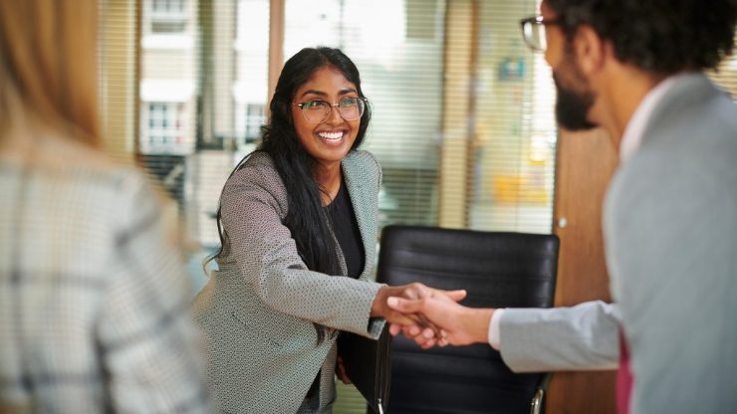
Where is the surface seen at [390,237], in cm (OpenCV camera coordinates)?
(8, 10, 304)

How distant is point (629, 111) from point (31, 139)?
35.4 inches

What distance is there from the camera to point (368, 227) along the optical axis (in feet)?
9.13

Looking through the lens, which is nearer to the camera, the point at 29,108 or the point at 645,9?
the point at 29,108

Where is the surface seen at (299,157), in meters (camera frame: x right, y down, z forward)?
(-0.21, -0.15, 2.66)

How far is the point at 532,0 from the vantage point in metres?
4.17

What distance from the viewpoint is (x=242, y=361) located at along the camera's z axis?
8.29ft

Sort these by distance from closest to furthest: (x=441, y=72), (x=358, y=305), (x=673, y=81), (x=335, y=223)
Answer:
(x=673, y=81) < (x=358, y=305) < (x=335, y=223) < (x=441, y=72)

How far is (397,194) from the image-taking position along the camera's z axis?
431 cm

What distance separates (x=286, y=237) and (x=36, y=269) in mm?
1382

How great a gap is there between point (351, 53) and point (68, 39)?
3262mm

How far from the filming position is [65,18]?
3.49 ft

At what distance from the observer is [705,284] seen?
112 cm

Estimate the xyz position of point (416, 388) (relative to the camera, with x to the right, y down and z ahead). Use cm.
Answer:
(17, 63, 303)

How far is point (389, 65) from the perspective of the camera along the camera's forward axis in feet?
14.0

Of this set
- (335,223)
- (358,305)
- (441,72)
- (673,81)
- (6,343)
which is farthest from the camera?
(441,72)

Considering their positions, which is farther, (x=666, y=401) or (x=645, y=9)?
(x=645, y=9)

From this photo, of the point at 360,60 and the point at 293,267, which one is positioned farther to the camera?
the point at 360,60

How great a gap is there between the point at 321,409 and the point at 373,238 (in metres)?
0.56

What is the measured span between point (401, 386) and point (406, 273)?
1.29 ft

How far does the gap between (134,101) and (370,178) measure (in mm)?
1981

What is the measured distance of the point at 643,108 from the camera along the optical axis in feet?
4.42

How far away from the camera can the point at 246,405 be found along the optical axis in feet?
8.34
